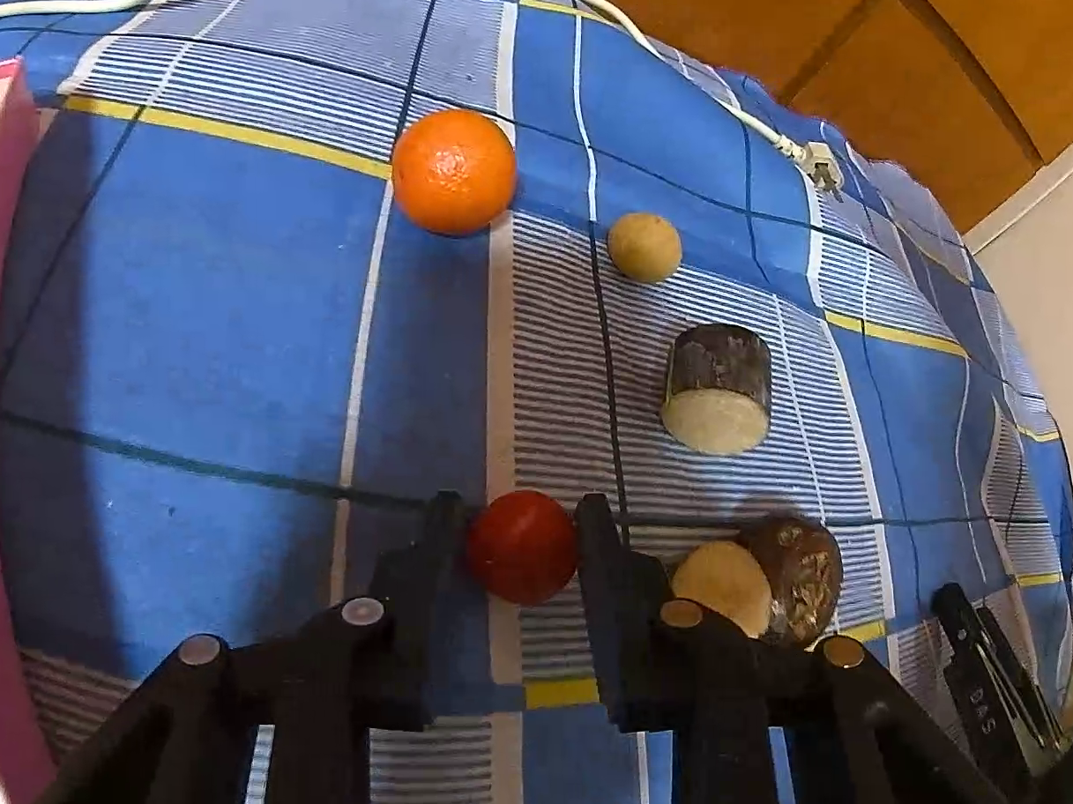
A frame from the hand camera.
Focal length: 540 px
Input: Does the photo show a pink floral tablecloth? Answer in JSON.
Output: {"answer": false}
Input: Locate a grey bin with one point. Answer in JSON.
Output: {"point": null}
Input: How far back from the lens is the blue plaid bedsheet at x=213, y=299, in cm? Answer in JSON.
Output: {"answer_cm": 12.5}
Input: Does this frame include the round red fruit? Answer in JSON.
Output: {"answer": true}
